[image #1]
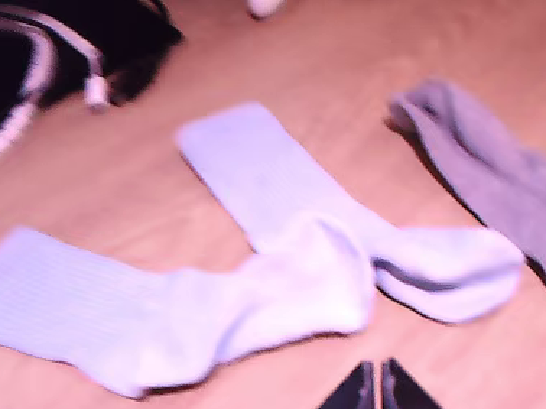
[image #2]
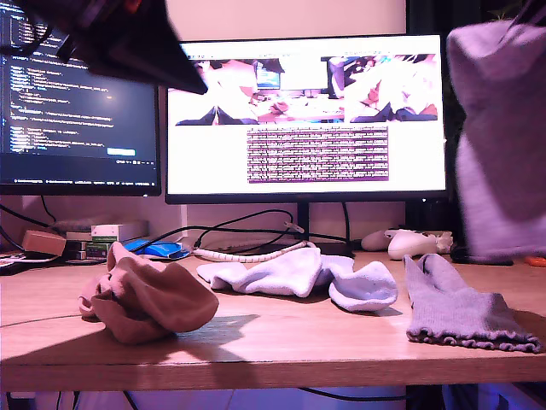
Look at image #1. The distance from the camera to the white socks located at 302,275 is 391 mm.
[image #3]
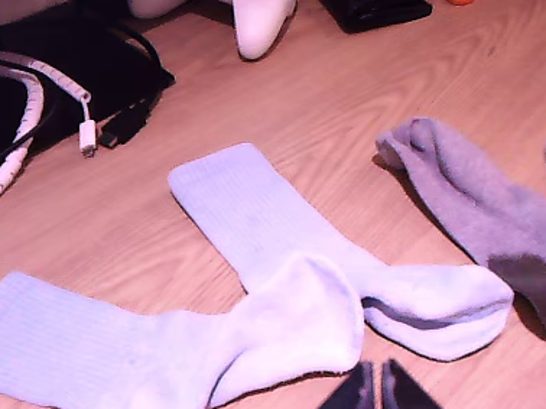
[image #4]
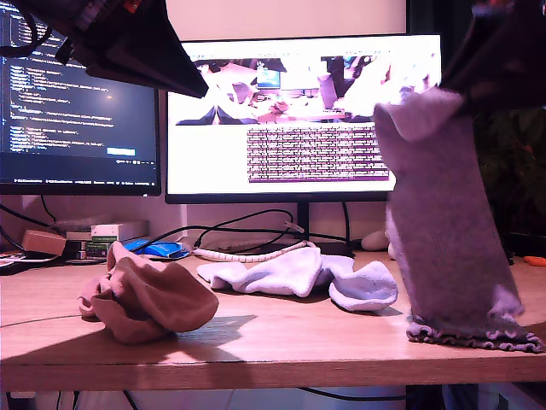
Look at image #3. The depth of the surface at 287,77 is 560 mm.
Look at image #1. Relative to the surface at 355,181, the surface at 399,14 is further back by 162 mm.
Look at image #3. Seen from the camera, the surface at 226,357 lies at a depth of 337 mm.
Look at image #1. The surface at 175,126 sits 533 mm from the camera.
